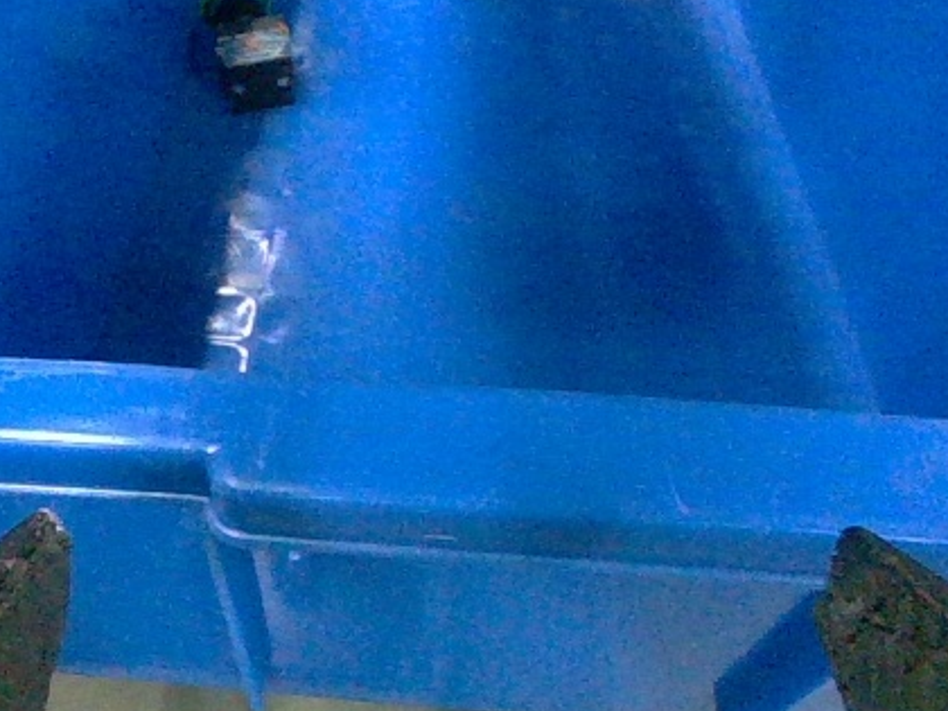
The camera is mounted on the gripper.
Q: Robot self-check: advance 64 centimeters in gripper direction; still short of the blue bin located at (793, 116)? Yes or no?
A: No
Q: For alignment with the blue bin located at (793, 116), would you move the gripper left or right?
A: right
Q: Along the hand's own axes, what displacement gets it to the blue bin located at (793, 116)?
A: Right 20.7 centimeters, down 6.0 centimeters, forward 38.7 centimeters
